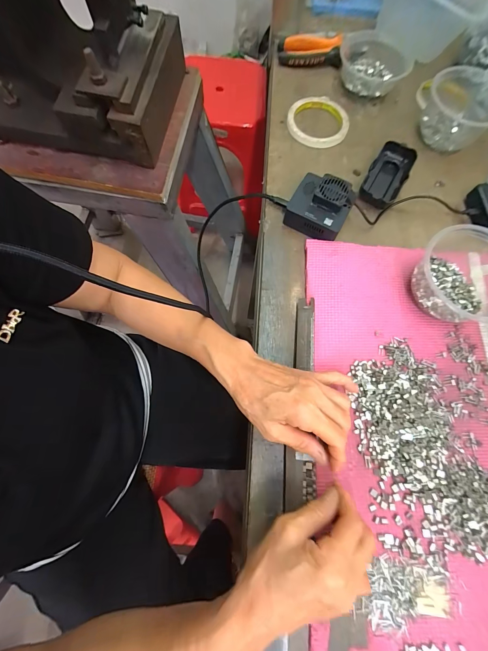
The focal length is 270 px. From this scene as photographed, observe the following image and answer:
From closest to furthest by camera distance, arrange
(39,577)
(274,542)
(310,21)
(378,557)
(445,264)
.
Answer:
(274,542), (378,557), (445,264), (39,577), (310,21)

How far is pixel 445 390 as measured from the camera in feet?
1.047

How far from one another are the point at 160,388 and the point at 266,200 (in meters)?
0.412

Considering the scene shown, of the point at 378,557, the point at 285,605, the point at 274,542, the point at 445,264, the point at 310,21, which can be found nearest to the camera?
the point at 285,605

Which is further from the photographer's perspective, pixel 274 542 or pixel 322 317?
pixel 322 317

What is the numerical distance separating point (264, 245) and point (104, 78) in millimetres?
295

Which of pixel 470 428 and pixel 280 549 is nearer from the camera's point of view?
pixel 280 549

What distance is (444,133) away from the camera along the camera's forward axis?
431mm

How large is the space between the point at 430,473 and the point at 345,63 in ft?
1.993

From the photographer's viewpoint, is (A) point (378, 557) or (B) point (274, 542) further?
(A) point (378, 557)

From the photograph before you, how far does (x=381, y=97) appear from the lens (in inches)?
17.76

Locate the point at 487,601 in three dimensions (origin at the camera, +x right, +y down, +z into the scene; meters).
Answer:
(0.234, 0.265, 0.263)

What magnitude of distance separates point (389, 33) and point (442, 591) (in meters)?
0.754

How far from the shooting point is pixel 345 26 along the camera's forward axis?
506 mm

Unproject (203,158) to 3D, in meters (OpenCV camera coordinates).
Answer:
(-0.100, -0.415, 0.680)

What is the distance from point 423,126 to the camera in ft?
1.434

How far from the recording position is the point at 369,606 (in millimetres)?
260

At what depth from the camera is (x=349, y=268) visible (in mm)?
362

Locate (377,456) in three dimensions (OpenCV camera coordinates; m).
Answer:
(0.144, 0.142, 0.296)

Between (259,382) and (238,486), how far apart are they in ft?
2.650

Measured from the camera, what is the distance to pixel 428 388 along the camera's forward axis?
31.4 centimetres

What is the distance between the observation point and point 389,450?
297mm

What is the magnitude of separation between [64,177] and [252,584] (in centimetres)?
57.2
